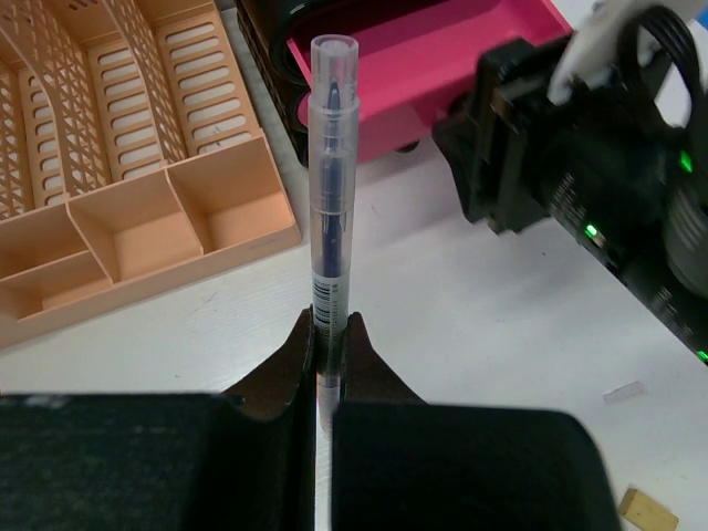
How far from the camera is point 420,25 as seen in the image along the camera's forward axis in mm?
317

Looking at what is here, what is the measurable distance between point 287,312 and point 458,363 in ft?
0.51

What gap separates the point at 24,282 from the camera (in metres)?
0.36

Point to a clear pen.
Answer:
(330, 188)

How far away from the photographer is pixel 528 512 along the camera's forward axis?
0.092ft

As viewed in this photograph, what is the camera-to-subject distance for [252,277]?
0.40 meters

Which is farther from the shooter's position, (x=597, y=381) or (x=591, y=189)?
(x=597, y=381)

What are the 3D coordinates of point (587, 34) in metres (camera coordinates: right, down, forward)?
(0.088, -0.087, 0.160)

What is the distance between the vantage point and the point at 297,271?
40.3cm

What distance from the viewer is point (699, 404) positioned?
34.9cm

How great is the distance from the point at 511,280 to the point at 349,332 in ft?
1.00

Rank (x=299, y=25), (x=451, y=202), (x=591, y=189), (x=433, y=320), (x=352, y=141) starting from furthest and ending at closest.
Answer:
(x=451, y=202) > (x=433, y=320) > (x=299, y=25) > (x=591, y=189) > (x=352, y=141)

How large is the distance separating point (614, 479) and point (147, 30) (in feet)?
2.03

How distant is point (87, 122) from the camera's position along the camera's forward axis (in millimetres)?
431

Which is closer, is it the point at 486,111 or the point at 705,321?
the point at 705,321

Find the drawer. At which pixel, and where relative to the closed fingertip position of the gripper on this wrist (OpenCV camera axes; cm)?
(431, 55), offset (6.4, -17.2, 16.2)

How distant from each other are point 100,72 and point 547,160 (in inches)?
19.86

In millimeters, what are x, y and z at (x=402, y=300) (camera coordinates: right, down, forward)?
(45, 29, 389)

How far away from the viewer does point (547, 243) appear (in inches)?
15.78
